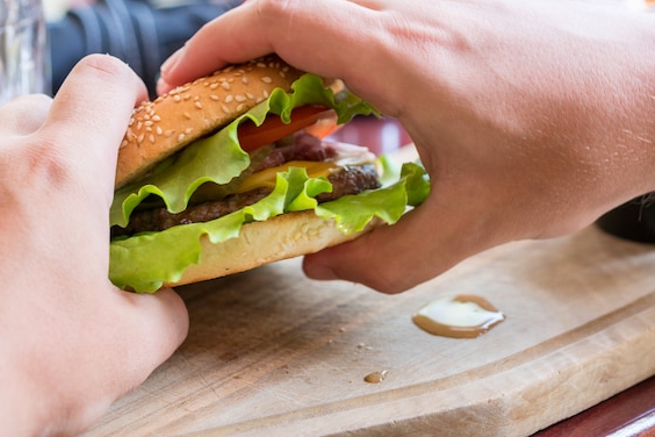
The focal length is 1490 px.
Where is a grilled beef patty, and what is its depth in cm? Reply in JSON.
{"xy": [243, 199], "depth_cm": 58.4}
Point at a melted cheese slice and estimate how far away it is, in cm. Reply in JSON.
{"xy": [272, 172], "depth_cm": 59.2}
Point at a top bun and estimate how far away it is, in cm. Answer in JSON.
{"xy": [196, 112], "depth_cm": 57.5}
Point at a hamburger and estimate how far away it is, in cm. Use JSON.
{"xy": [246, 177], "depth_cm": 59.8}
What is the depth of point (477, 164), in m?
0.56
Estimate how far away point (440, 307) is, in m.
0.62
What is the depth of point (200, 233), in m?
0.55
